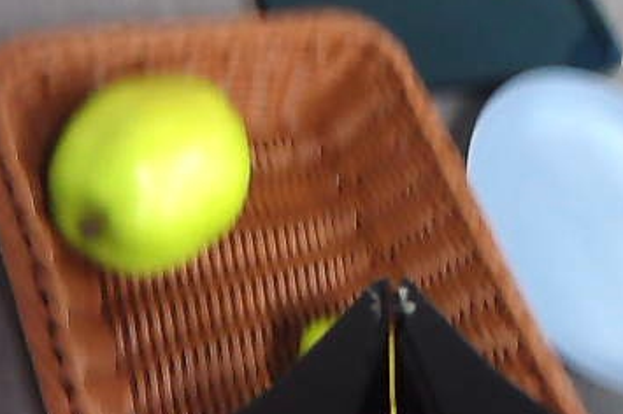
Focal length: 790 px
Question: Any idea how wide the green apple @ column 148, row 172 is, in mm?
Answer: approximately 73 mm

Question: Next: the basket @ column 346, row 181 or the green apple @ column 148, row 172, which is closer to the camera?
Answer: the green apple

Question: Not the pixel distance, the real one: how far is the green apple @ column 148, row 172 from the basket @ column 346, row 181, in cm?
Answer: approximately 13.7 cm

